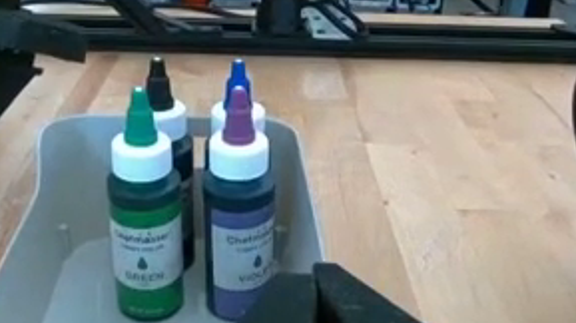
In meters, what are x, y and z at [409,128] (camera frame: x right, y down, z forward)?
(0.103, -0.028, 0.558)

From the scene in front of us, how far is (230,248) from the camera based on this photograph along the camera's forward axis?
307mm

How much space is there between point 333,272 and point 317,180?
37.0 cm

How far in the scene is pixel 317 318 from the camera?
0.280 ft

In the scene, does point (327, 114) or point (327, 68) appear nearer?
point (327, 114)

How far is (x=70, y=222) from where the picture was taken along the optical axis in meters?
0.363

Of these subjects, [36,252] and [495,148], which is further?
[495,148]

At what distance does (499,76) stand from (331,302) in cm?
64.1

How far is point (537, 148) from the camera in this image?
53.8 centimetres

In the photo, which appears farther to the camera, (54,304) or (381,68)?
(381,68)

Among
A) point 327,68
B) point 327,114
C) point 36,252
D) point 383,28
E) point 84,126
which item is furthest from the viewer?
point 383,28

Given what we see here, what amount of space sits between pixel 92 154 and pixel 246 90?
0.348ft

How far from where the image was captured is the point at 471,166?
1.655ft

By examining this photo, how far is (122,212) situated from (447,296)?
0.188 metres

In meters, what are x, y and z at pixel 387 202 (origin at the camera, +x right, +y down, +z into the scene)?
(0.068, 0.028, 0.450)

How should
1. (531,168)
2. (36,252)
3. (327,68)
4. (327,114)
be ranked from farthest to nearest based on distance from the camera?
(327,68)
(327,114)
(531,168)
(36,252)

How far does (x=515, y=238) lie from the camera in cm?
41.9

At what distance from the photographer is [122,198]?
0.287 meters

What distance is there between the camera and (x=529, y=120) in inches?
23.12

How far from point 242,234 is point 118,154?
6.8 cm

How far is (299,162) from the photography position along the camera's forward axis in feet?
1.066

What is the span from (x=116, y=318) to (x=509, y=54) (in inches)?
21.90

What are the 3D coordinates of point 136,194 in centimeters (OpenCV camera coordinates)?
(-6.8, 1.5, 28.5)
